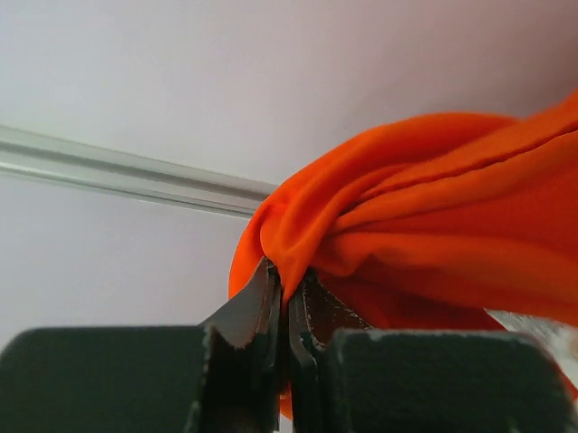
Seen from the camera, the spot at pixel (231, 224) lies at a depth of 337 mm.
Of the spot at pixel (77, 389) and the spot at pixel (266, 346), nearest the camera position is the spot at pixel (77, 389).
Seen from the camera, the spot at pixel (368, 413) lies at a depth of 29 mm.
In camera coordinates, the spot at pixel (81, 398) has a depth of 30 mm.
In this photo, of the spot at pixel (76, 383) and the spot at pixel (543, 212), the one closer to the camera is the spot at pixel (76, 383).
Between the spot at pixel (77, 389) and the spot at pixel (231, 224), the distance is 309 mm.
